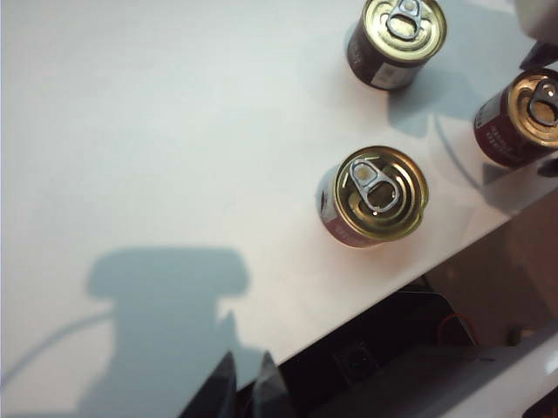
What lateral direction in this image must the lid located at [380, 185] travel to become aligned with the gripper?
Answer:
left
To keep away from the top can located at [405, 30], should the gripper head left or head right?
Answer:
left
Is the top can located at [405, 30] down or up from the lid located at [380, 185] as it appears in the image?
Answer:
up
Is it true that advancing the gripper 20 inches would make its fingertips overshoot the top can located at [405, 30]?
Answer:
yes
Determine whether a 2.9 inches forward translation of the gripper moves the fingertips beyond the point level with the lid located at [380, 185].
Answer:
no
